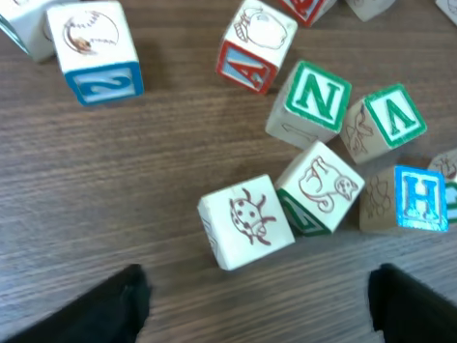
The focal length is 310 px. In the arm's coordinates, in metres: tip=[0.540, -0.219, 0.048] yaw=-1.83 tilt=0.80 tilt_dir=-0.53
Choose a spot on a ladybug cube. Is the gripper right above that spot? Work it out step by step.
Ladybug cube: pixel (246, 222)
Going straight down, the gripper lands at: (229, 276)
Offset right in the picture ≈ 0.001 m
Offset up in the picture ≈ 0.021 m
Picture right, in the arm's axes = (cos(yaw), sin(yaw)) = (cos(-1.83), sin(-1.83)) = (-0.256, -0.967)
Picture up, in the arm's axes = (-sin(yaw), cos(yaw)) = (0.967, -0.256)
Move = offset right * picture right + offset up * picture up = 0.001 * (-0.256, -0.967) + 0.021 * (0.967, -0.256) = (0.020, -0.006) m
Target = tip + move = (0.540, -0.219) + (0.020, -0.006) = (0.560, -0.225) m
Distance to move = sqrt(0.020^2 + (-0.006)^2) = 0.021 m
Lined up (within 0.02 m)? 0.021 >= 0.02, so no
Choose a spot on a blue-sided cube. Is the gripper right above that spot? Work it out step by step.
Blue-sided cube: pixel (99, 50)
Going straight down, the gripper lands at: (229, 276)
Offset right in the picture ≈ -0.063 m
Offset up in the picture ≈ 0.086 m
Picture right, in the arm's axes = (cos(yaw), sin(yaw)) = (cos(-1.83), sin(-1.83)) = (-0.256, -0.967)
Picture up, in the arm's axes = (-sin(yaw), cos(yaw)) = (0.967, -0.256)
Move = offset right * picture right + offset up * picture up = -0.063 * (-0.256, -0.967) + 0.086 * (0.967, -0.256) = (0.099, 0.039) m
Target = tip + move = (0.540, -0.219) + (0.099, 0.039) = (0.639, -0.180) m
Distance to move = sqrt(0.099^2 + 0.039^2) = 0.106 m
Lined up (within 0.02 m)? 0.106 >= 0.02, so no
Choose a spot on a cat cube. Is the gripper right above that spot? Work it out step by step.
Cat cube: pixel (324, 184)
Going straight down, the gripper lands at: (229, 276)
Offset right in the picture ≈ 0.034 m
Offset up in the picture ≈ 0.039 m
Picture right, in the arm's axes = (cos(yaw), sin(yaw)) = (cos(-1.83), sin(-1.83)) = (-0.256, -0.967)
Picture up, in the arm's axes = (-sin(yaw), cos(yaw)) = (0.967, -0.256)
Move = offset right * picture right + offset up * picture up = 0.034 * (-0.256, -0.967) + 0.039 * (0.967, -0.256) = (0.029, -0.043) m
Target = tip + move = (0.540, -0.219) + (0.029, -0.043) = (0.569, -0.262) m
Distance to move = sqrt(0.029^2 + (-0.043)^2) = 0.052 m
Lined up (within 0.02 m)? 0.052 >= 0.02, so no
